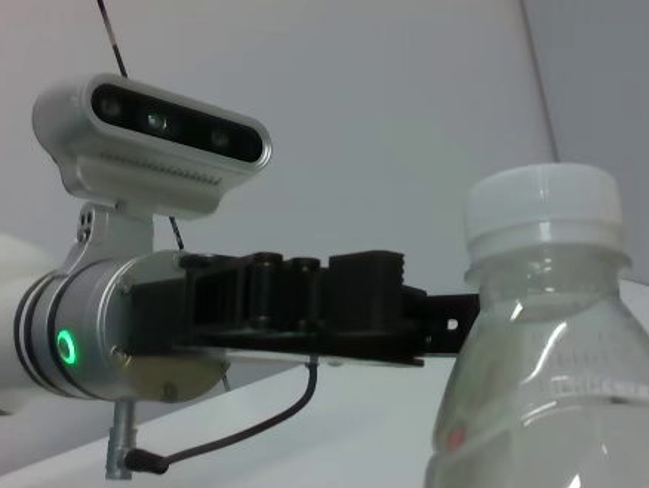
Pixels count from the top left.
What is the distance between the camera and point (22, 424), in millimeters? 763mm.
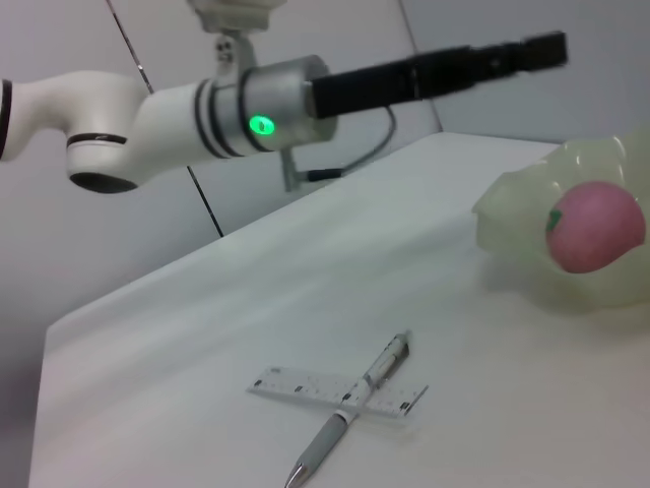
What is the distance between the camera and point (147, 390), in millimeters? 520mm.
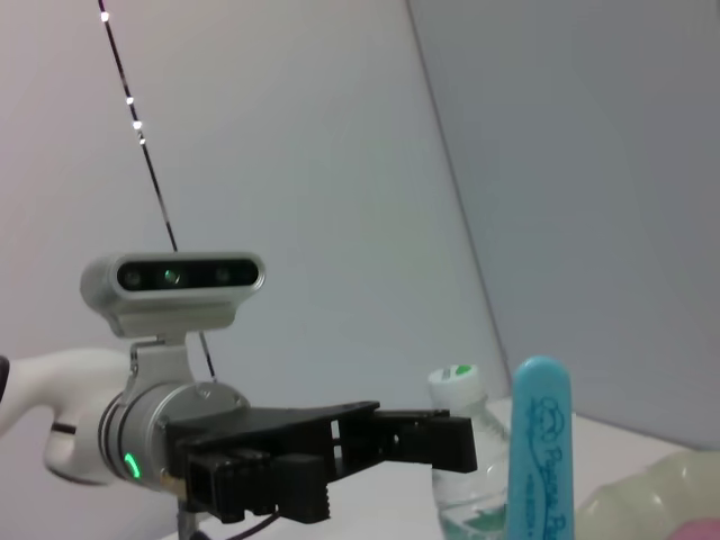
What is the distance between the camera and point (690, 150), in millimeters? 530mm.
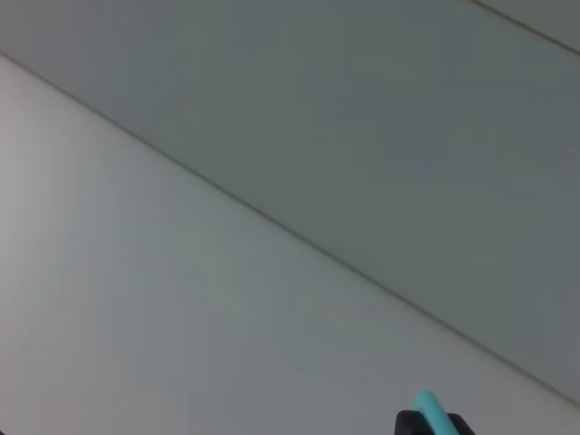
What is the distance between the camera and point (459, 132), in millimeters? 595mm.
